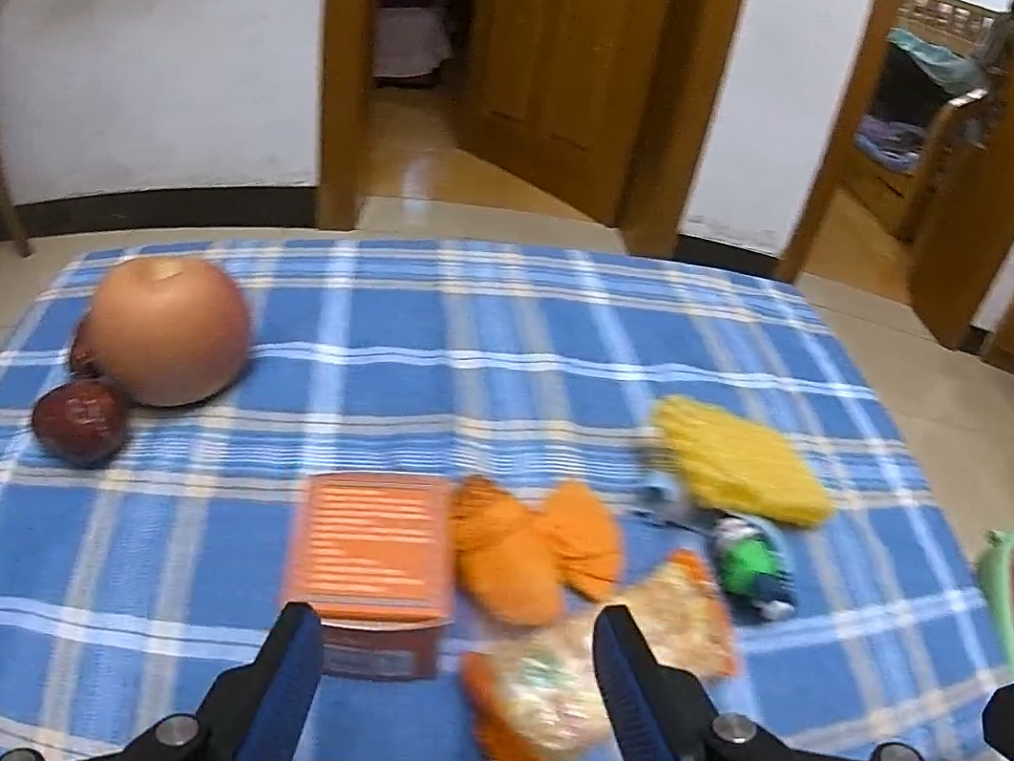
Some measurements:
I'm about to grab the orange box. How wide is it, in m? Digits only.
Answer:
0.046
Which one is less deep in the scene, the large apple or the orange box?
Answer:
orange box
